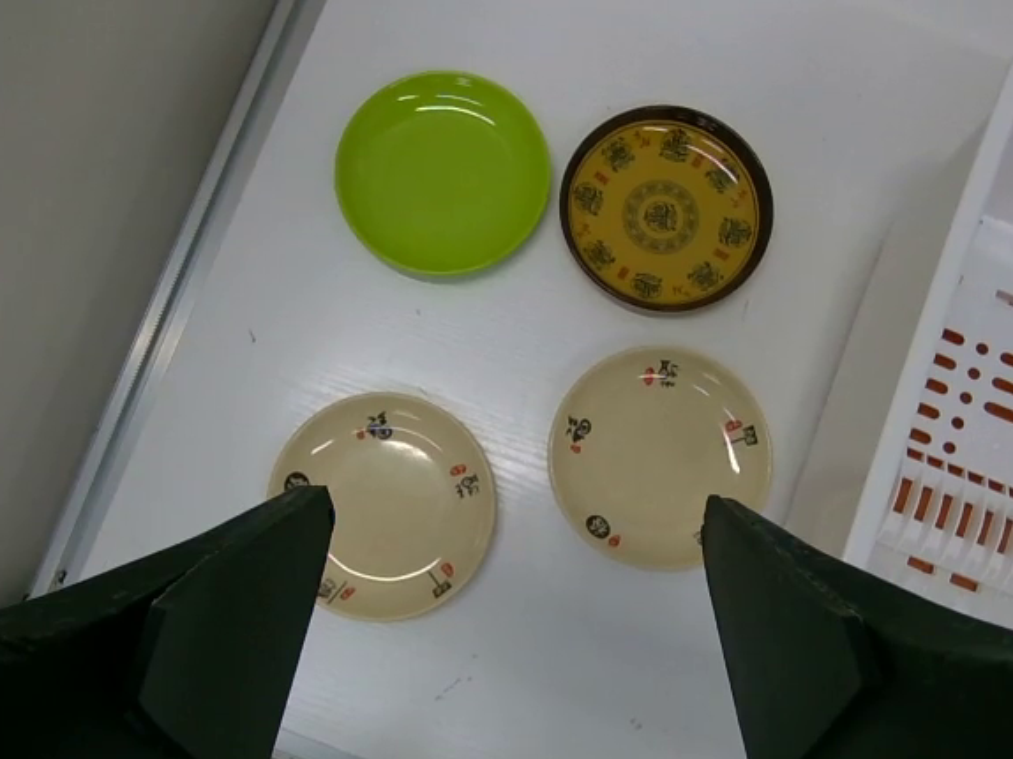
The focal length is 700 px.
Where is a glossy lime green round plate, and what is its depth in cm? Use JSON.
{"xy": [443, 172], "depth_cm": 49.3}
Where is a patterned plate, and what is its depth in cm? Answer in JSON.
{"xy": [667, 210], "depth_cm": 49.7}
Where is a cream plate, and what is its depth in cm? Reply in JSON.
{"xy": [405, 472], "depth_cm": 47.5}
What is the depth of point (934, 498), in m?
0.458
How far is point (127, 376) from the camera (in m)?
0.490
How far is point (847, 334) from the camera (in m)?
0.494
